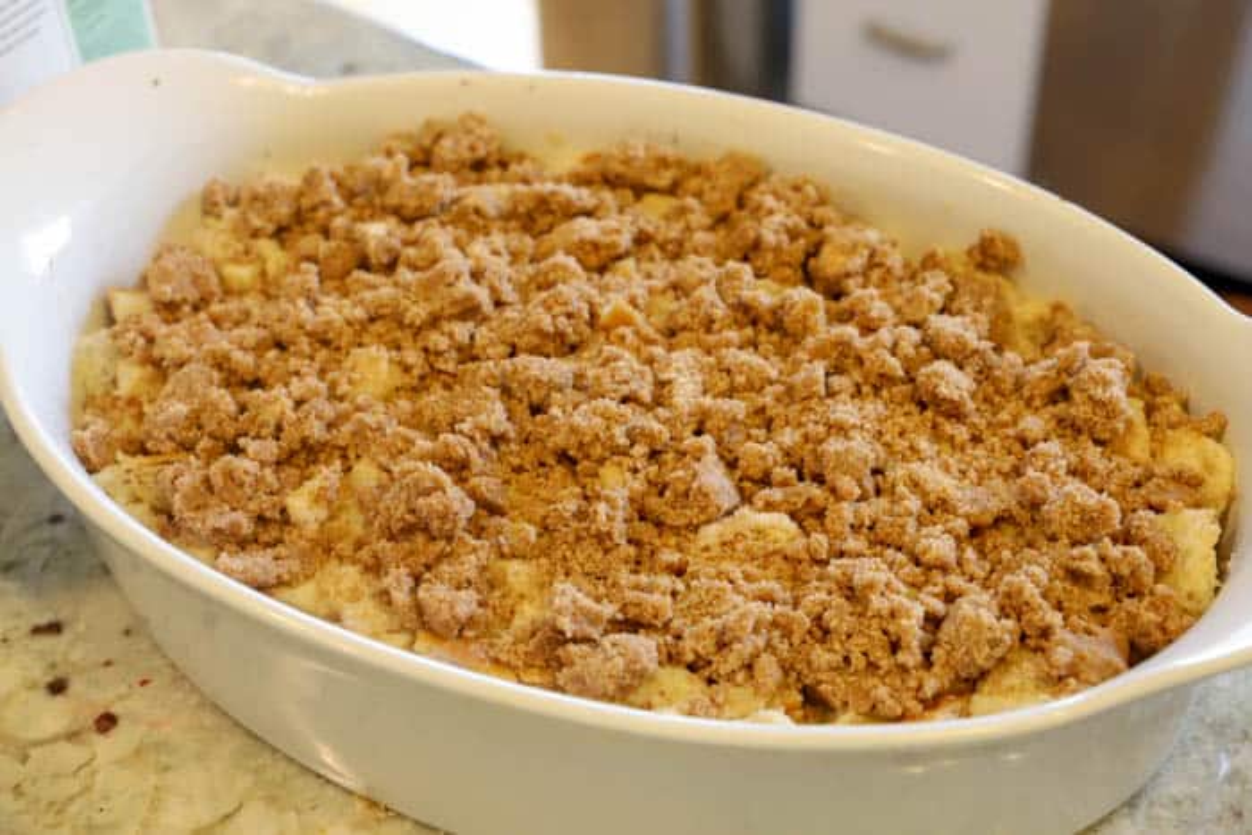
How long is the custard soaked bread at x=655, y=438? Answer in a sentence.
In the real world, the longest dimension of the custard soaked bread at x=655, y=438 is about 29.0 cm.

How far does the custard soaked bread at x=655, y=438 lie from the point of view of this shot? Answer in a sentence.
The custard soaked bread at x=655, y=438 is at a depth of 56.2 cm.

